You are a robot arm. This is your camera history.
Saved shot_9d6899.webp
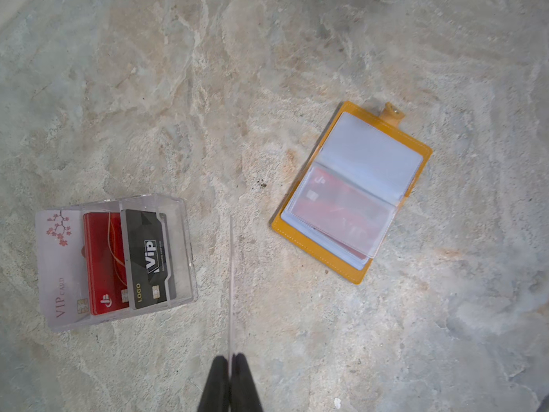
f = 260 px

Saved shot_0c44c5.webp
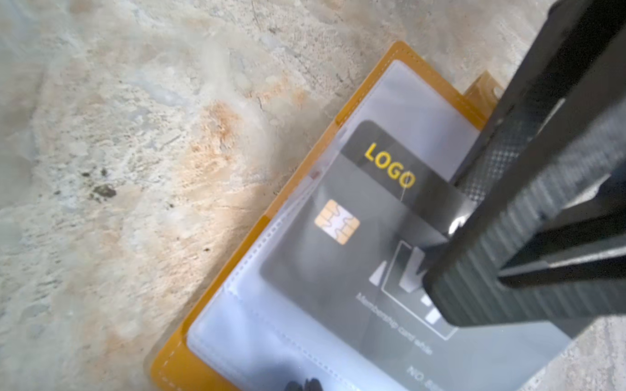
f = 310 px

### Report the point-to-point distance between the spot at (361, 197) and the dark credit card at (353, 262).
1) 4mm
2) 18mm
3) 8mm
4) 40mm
2) 18mm

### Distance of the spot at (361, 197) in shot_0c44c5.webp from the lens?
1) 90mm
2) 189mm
1) 90mm

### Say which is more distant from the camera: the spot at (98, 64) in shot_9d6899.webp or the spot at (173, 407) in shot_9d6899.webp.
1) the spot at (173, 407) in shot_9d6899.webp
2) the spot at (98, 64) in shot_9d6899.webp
2) the spot at (98, 64) in shot_9d6899.webp

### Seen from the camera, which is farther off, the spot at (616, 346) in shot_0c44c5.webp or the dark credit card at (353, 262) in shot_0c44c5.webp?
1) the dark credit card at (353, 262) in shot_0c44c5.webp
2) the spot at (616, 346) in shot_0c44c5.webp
2) the spot at (616, 346) in shot_0c44c5.webp

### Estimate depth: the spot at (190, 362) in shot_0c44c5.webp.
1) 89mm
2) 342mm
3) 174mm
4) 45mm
1) 89mm

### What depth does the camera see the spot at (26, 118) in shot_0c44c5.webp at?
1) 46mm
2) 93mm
2) 93mm

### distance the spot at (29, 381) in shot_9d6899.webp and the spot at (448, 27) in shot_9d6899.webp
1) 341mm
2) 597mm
2) 597mm

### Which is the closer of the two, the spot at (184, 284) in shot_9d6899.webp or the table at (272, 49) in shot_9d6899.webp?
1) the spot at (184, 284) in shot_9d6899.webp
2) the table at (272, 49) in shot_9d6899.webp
1) the spot at (184, 284) in shot_9d6899.webp

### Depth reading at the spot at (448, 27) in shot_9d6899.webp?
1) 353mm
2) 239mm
1) 353mm

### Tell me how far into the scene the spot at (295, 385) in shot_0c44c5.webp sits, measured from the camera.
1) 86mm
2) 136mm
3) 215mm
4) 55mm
1) 86mm

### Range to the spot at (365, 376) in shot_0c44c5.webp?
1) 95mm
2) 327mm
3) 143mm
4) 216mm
1) 95mm

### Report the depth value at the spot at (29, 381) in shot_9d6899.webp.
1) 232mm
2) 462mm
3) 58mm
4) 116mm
1) 232mm

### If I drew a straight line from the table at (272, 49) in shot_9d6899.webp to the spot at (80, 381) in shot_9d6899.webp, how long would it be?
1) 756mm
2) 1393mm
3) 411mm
3) 411mm

